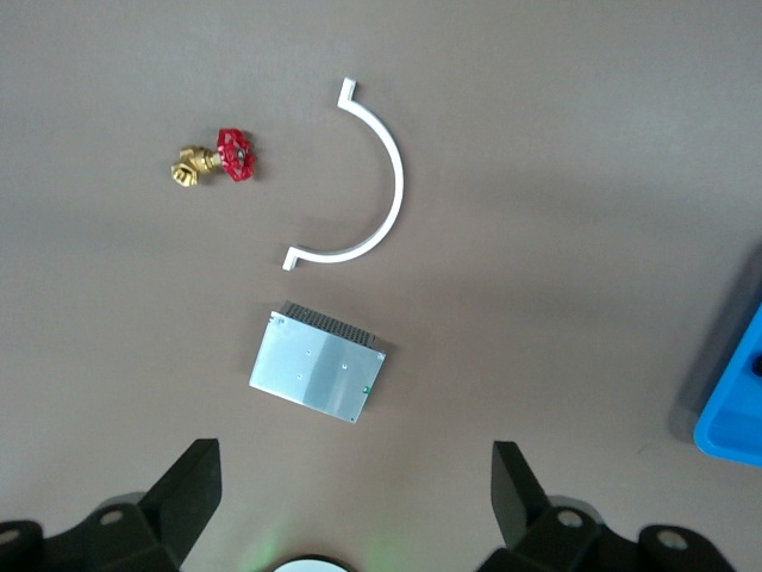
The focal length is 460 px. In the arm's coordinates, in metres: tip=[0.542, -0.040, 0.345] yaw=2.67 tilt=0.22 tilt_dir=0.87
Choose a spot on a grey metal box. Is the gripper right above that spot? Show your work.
Grey metal box: pixel (318, 362)
Where the gripper would land: (391, 251)
Offset right in the picture ≈ -0.080 m
Offset up in the picture ≈ -0.116 m
Picture right, in the arm's axes = (cos(yaw), sin(yaw)) = (cos(2.67), sin(2.67)) = (-0.891, 0.454)
Picture up, in the arm's axes = (-sin(yaw), cos(yaw)) = (-0.454, -0.891)
Move = offset right * picture right + offset up * picture up = -0.080 * (-0.891, 0.454) + (-0.116) * (-0.454, -0.891) = (0.124, 0.067) m
New position = tip + move = (0.542, -0.040) + (0.124, 0.067) = (0.666, 0.027) m
Length of the move = sqrt(0.124^2 + 0.067^2) = 0.141 m
Lined up (within 0.02 m)? 0.141 >= 0.02, so no
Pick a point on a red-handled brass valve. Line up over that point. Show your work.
Red-handled brass valve: pixel (233, 155)
Where the gripper would land: (391, 251)
Offset right in the picture ≈ -0.145 m
Offset up in the picture ≈ 0.104 m
Picture right, in the arm's axes = (cos(yaw), sin(yaw)) = (cos(2.67), sin(2.67)) = (-0.891, 0.454)
Picture up, in the arm's axes = (-sin(yaw), cos(yaw)) = (-0.454, -0.891)
Move = offset right * picture right + offset up * picture up = -0.145 * (-0.891, 0.454) + 0.104 * (-0.454, -0.891) = (0.082, -0.158) m
New position = tip + move = (0.542, -0.040) + (0.082, -0.158) = (0.624, -0.198) m
Length of the move = sqrt(0.082^2 + (-0.158)^2) = 0.178 m
Lined up before moving (within 0.02 m)? 0.178 >= 0.02, so no
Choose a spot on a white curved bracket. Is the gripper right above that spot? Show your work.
White curved bracket: pixel (350, 106)
Where the gripper would land: (391, 251)
Offset right in the picture ≈ -0.035 m
Offset up in the picture ≈ 0.145 m
Picture right, in the arm's axes = (cos(yaw), sin(yaw)) = (cos(2.67), sin(2.67)) = (-0.891, 0.454)
Picture up, in the arm's axes = (-sin(yaw), cos(yaw)) = (-0.454, -0.891)
Move = offset right * picture right + offset up * picture up = -0.035 * (-0.891, 0.454) + 0.145 * (-0.454, -0.891) = (-0.035, -0.145) m
New position = tip + move = (0.542, -0.040) + (-0.035, -0.145) = (0.507, -0.185) m
Length of the move = sqrt((-0.035)^2 + (-0.145)^2) = 0.149 m
Lined up (within 0.02 m)? 0.149 >= 0.02, so no
